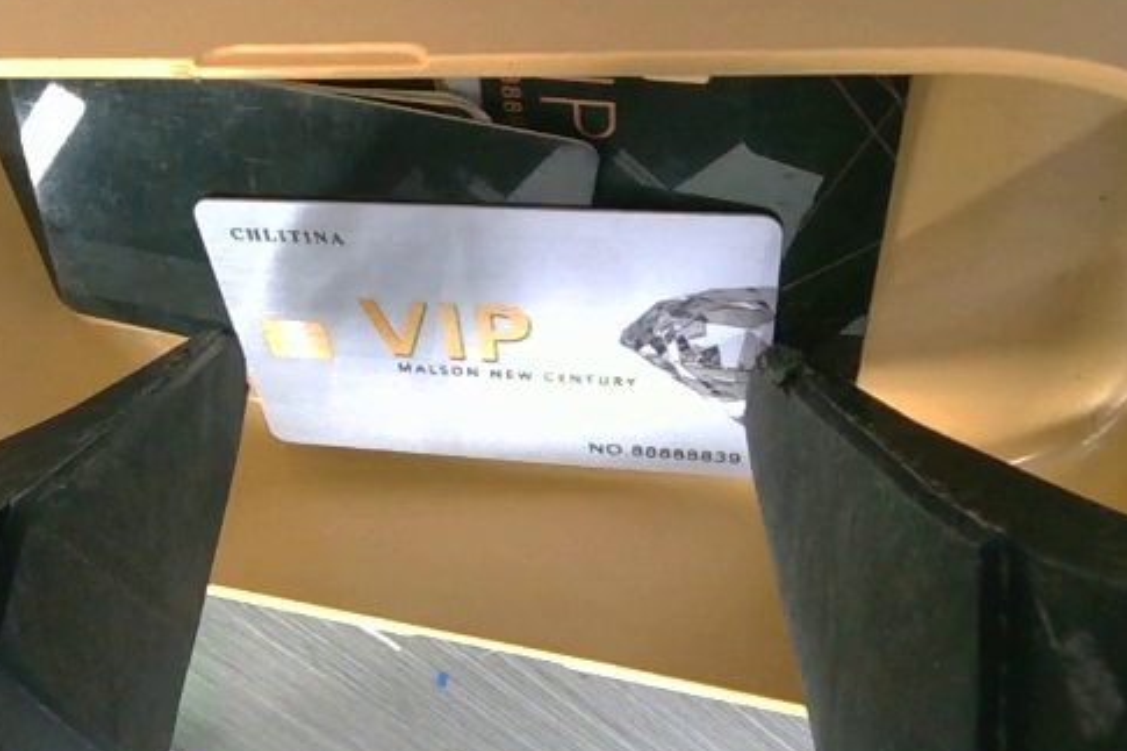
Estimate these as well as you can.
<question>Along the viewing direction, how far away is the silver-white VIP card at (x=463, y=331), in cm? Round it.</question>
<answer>15</answer>
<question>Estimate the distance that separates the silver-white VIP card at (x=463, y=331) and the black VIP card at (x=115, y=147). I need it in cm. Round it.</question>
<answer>6</answer>
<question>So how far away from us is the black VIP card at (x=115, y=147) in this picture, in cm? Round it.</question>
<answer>15</answer>
